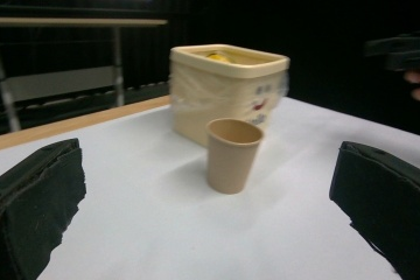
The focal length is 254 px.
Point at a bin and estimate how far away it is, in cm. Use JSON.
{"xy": [227, 88], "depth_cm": 36.7}
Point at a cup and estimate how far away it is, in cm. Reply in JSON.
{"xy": [232, 154], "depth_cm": 29.8}
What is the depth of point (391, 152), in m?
0.474
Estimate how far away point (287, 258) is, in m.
0.254
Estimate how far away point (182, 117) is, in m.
0.456
